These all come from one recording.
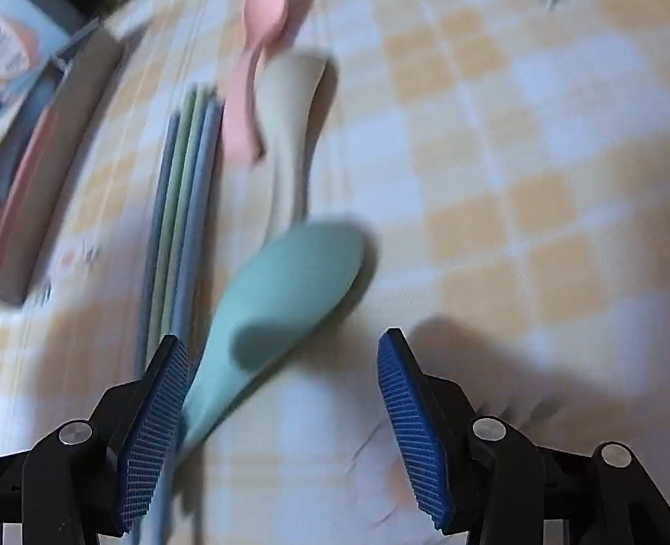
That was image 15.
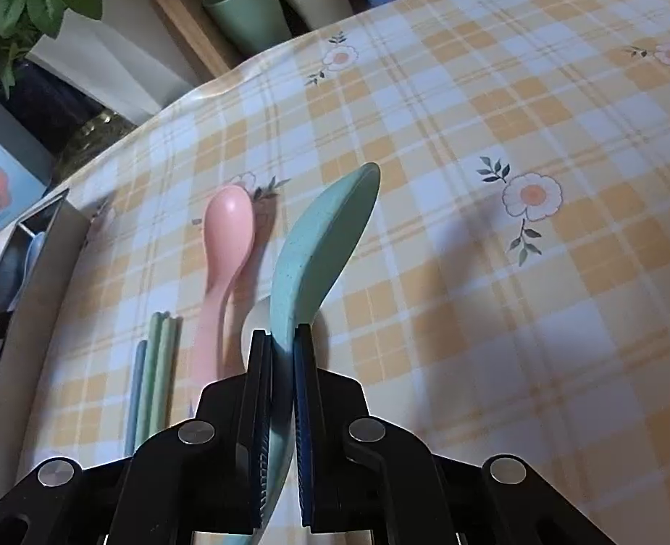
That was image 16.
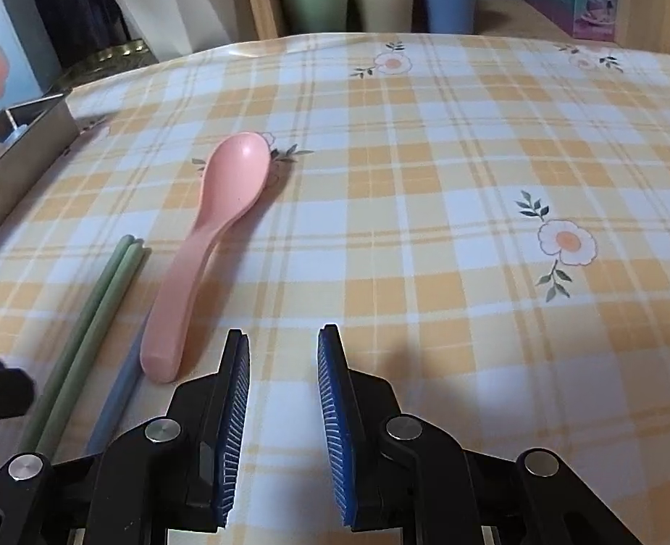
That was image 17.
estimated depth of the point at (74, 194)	26.5 cm.
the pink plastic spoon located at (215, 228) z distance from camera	20.7 cm.
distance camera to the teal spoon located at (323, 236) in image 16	13.3 cm.
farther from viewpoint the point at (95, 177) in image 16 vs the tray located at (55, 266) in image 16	The point at (95, 177) in image 16.
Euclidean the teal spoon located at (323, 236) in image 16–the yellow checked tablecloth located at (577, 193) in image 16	13.6 cm.
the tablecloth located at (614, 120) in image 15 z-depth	13.0 cm.
